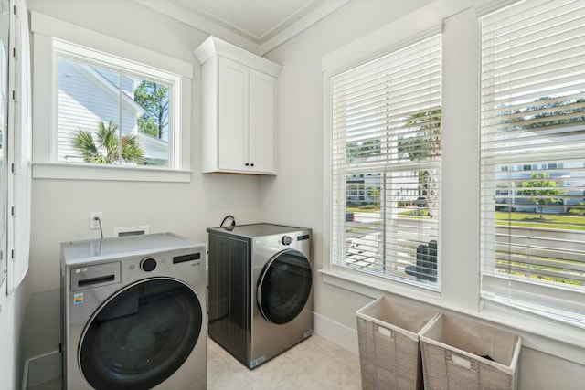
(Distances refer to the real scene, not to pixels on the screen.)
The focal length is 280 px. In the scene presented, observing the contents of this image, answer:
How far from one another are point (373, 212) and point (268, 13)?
1898mm

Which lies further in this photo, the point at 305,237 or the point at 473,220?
the point at 305,237

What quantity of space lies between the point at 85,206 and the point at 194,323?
1.15 m

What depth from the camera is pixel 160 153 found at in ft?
7.78

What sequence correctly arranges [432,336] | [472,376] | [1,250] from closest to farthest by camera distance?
1. [1,250]
2. [472,376]
3. [432,336]

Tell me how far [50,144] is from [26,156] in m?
0.55

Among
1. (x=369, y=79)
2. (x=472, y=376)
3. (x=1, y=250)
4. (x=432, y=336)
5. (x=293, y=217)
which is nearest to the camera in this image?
(x=1, y=250)

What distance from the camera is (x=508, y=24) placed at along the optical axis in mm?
1428

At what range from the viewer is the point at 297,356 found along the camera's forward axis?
2.05m

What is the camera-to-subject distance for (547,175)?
134 cm

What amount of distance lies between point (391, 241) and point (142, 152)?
2.05m

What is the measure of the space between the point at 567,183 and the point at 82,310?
2.26 metres

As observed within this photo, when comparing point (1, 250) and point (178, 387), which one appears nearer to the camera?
point (1, 250)

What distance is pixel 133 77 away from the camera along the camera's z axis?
2.24 metres

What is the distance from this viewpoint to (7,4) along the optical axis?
2.99 feet

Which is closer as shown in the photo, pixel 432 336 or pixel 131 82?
pixel 432 336

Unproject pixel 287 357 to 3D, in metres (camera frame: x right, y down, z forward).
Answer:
(-0.04, 1.18, 2.04)

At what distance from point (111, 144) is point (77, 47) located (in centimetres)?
67

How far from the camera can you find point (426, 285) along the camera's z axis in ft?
5.72

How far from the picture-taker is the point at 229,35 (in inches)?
105

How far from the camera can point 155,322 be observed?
1.44 m

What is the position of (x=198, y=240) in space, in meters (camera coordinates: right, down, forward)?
(-0.84, 0.41, 2.51)

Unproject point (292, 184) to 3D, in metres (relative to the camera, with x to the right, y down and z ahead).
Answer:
(0.00, -0.10, 2.57)
